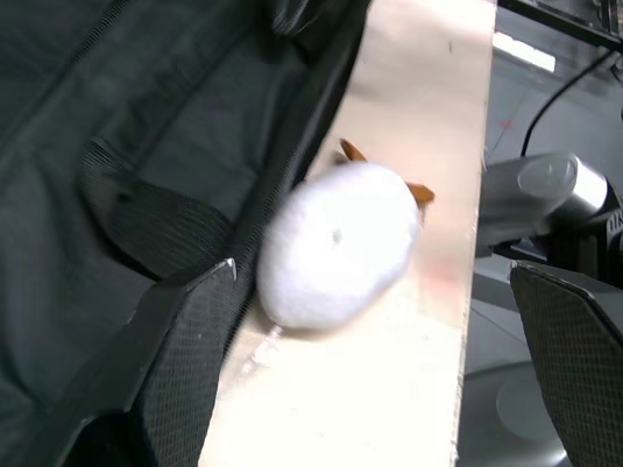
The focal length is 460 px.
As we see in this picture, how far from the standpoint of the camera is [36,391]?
0.173 m

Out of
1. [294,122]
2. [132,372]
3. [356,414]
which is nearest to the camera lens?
[132,372]

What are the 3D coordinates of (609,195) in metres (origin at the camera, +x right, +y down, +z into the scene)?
(0.259, -0.033, 0.387)

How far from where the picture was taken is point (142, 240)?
0.206m

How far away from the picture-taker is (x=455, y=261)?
222 mm

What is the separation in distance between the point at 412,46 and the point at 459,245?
15.2 cm

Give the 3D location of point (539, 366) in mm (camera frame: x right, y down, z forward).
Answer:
(45, 26, 88)

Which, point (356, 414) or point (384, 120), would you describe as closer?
point (356, 414)

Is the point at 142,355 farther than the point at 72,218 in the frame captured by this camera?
No

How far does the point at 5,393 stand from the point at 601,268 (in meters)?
0.398

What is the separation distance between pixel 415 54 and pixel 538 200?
139mm

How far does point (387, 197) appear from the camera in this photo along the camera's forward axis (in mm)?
203

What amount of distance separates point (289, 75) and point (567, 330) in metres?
0.228

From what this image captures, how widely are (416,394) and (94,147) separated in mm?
186

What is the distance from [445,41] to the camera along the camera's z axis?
31.2 cm

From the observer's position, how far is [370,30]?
304mm

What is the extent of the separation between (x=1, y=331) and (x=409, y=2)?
12.50 inches

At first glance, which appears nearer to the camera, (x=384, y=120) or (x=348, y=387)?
(x=348, y=387)

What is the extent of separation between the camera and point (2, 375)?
0.174m

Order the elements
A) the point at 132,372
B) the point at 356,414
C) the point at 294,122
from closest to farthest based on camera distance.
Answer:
1. the point at 132,372
2. the point at 356,414
3. the point at 294,122

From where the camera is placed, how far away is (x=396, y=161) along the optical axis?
250mm

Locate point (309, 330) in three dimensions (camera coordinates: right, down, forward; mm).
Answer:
(-1, 41, 194)

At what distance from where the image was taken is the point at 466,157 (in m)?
0.262
